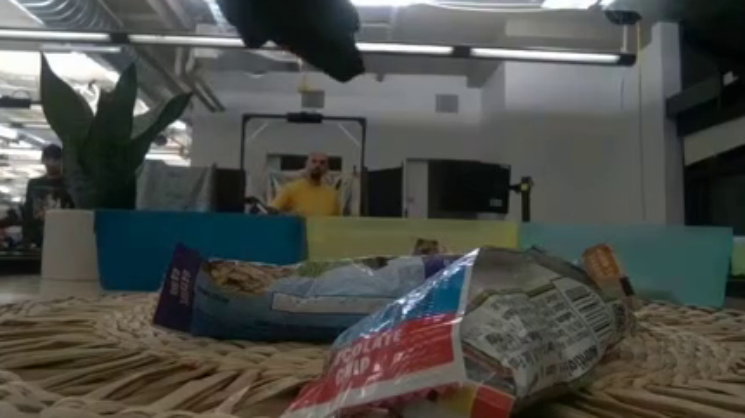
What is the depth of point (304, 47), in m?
0.221
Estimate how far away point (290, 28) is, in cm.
22.5
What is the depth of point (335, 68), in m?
0.217
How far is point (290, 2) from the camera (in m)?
0.185
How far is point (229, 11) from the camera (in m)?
0.246
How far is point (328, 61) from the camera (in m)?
0.218
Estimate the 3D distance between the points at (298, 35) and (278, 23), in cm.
1.1
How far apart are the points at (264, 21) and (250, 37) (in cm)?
6.5
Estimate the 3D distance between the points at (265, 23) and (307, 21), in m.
0.043
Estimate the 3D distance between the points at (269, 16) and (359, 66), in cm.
4.5
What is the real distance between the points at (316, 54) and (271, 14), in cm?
2.8
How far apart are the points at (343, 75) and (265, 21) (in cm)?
4.2
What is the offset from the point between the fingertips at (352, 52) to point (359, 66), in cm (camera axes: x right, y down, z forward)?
0.3, 0.2, 1.3
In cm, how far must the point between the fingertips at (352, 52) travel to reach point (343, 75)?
1.4
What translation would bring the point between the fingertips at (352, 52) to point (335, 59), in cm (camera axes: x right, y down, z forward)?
-0.7, -0.1, 1.5
